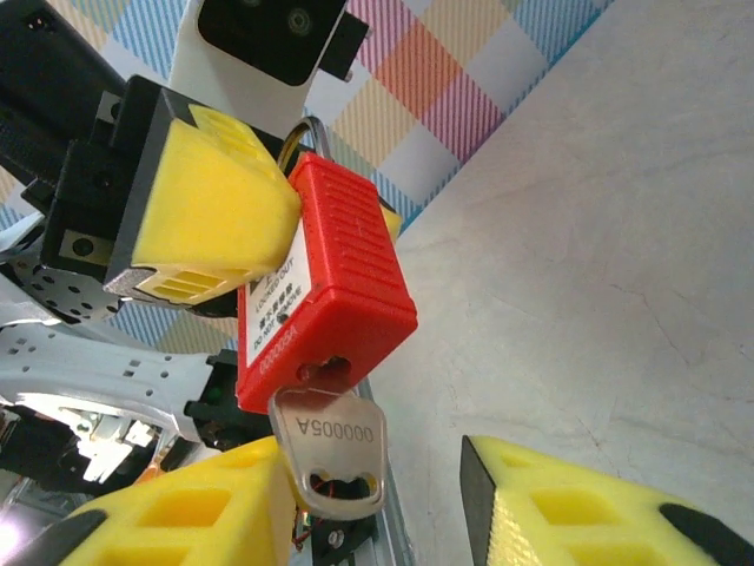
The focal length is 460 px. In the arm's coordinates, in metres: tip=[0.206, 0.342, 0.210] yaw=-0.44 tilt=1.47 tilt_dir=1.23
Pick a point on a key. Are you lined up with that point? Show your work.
Key: pixel (333, 442)
Going straight down, the gripper lands at: (378, 459)
Gap right in the picture: about 0.004 m
Gap up in the picture: about -0.006 m (measured in the arm's xy plane; from this camera angle, the point appears above the landing spot)
Picture right, in the arm's axes = (cos(yaw), sin(yaw)) = (cos(-0.44), sin(-0.44)) = (0.905, -0.426)
Picture up, in the arm's axes = (-sin(yaw), cos(yaw)) = (0.426, 0.905)
Move = gap right * picture right + gap up * picture up = 0.004 * (0.905, -0.426) + (-0.006) * (0.426, 0.905) = (0.001, -0.007) m
New position = tip + move = (0.206, 0.342) + (0.001, -0.007) = (0.207, 0.335) m
Distance to move = sqrt(0.001^2 + (-0.007)^2) = 0.007 m
Lined up (within 0.02 m)? 0.007 < 0.02, so yes
